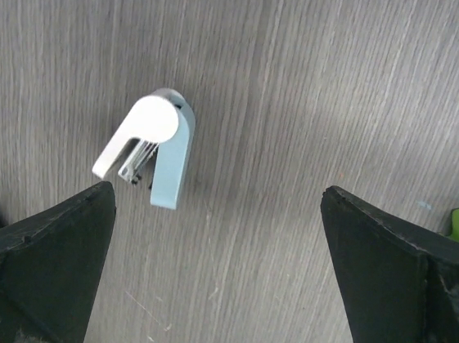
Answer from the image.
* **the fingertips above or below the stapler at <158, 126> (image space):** Below.
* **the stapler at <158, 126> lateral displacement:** 31 mm left.
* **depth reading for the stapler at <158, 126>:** 184 mm.
